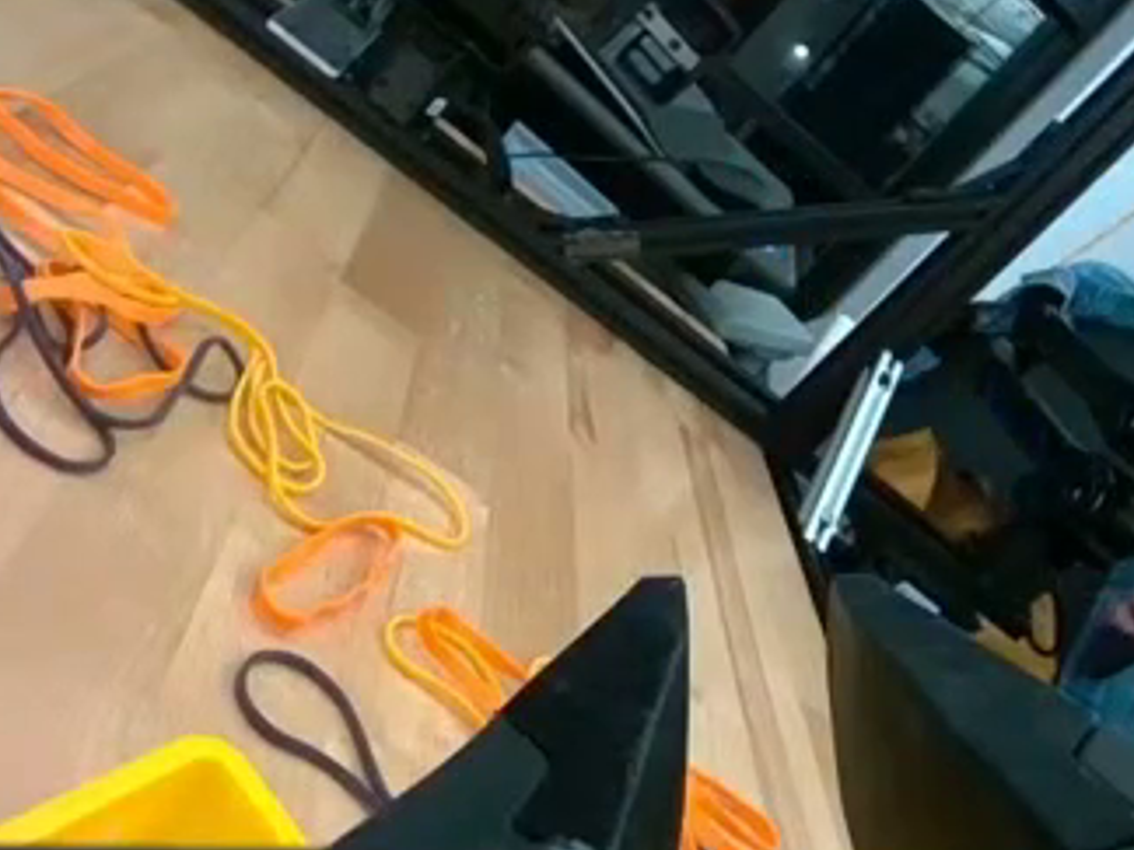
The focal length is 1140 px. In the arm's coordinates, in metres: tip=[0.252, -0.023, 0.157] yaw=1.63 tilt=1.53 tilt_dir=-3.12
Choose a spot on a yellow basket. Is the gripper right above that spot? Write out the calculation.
Yellow basket: at (187, 799)
Spot straight below the gripper: below the image
Offset right in the image: about -0.013 m
Offset up in the image: about 0.064 m
Image right, in the arm's axes = (cos(yaw), sin(yaw)) = (cos(1.63), sin(1.63)) = (-0.059, 0.998)
Image up, in the arm's axes = (-sin(yaw), cos(yaw)) = (-0.998, -0.059)
Move = offset right * image right + offset up * image up = -0.013 * (-0.059, 0.998) + 0.064 * (-0.998, -0.059) = (-0.063, -0.017) m
New position = tip + move = (0.252, -0.023) + (-0.063, -0.017) = (0.189, -0.040) m
Length of the move = sqrt((-0.063)^2 + (-0.017)^2) = 0.065 m
Lined up (within 0.02 m)? 0.065 >= 0.02, so no
